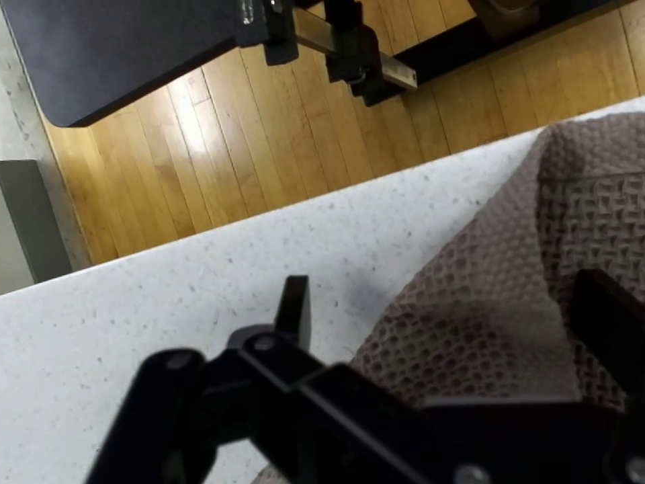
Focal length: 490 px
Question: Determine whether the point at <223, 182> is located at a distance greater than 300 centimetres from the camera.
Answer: No.

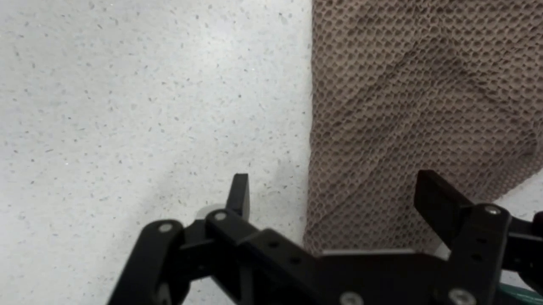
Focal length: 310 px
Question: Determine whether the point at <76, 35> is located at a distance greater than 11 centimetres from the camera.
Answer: Yes.

